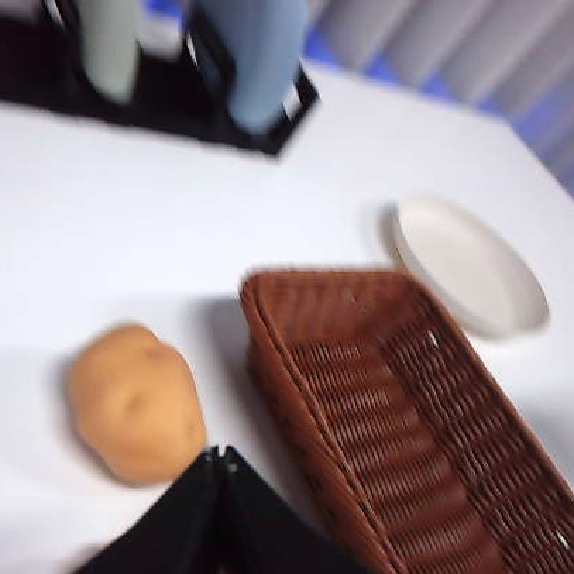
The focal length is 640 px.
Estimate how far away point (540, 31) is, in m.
1.006
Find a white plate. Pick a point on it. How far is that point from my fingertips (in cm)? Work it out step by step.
Where the fingertips would meet: pixel (219, 468), depth ≈ 13.3 cm
White plate: pixel (468, 263), depth ≈ 72.2 cm
Ahead = object depth − fingertip depth = 72.2 − 13.3 = 58.9 cm
Right of the fingertips ≈ 28.0 cm
Down from the fingertips ≈ -11.3 cm
Straight-line distance = √(ahead² + right² + down²) = √(58.9² + 28.0² + (-11.3)²) = 66.2 cm
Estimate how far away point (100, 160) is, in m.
0.523
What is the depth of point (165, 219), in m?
0.517
